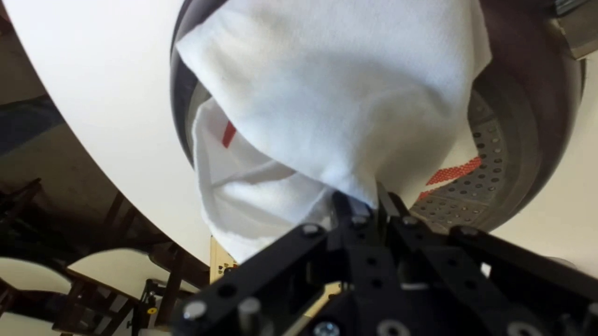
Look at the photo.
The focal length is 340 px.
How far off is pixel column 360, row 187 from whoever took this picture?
0.145 meters.
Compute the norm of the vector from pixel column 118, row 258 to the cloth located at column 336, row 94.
1.416 meters.
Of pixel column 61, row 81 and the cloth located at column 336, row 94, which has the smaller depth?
The cloth located at column 336, row 94.
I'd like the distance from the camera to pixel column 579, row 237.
0.351 meters.
